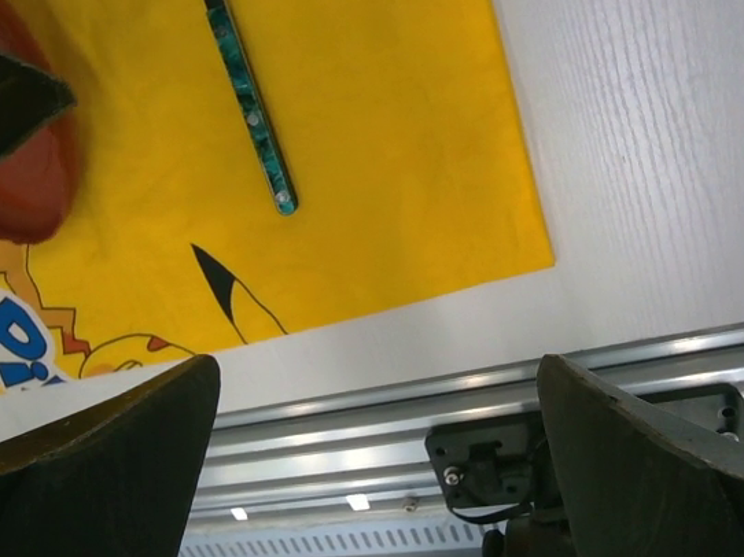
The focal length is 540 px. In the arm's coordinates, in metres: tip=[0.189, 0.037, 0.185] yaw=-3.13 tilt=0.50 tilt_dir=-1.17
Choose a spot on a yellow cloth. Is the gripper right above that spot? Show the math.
Yellow cloth: pixel (376, 50)
Spot straight below the gripper: (442, 203)
Gap right in the picture: about -0.037 m
Gap up in the picture: about 0.079 m
Picture right, in the arm's axes = (cos(yaw), sin(yaw)) = (cos(-3.13), sin(-3.13)) = (-1.000, -0.012)
Picture up, in the arm's axes = (-sin(yaw), cos(yaw)) = (0.012, -1.000)
Move = gap right * picture right + gap up * picture up = -0.037 * (-1.000, -0.012) + 0.079 * (0.012, -1.000) = (0.038, -0.079) m
New position = tip + move = (0.189, 0.037) + (0.038, -0.079) = (0.227, -0.042) m
Length of the move = sqrt(0.038^2 + (-0.079)^2) = 0.088 m
Lined up (within 0.02 m)? 0.088 >= 0.02, so no
